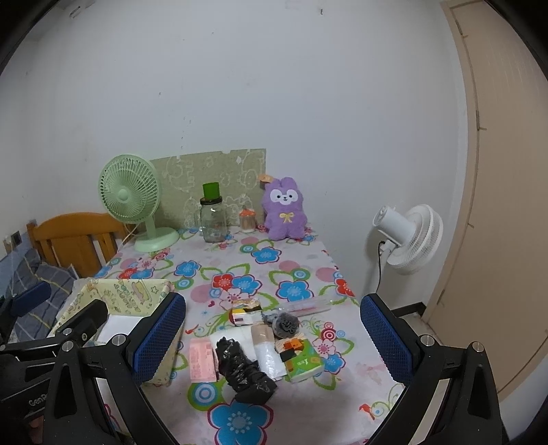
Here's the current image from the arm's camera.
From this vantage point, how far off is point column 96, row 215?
approx. 0.68 m
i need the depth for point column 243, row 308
approx. 0.34 m
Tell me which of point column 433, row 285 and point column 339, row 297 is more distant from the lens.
point column 433, row 285
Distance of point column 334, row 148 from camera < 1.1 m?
yes
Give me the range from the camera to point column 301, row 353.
approx. 0.27 m
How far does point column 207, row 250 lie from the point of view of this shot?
approx. 0.62 m
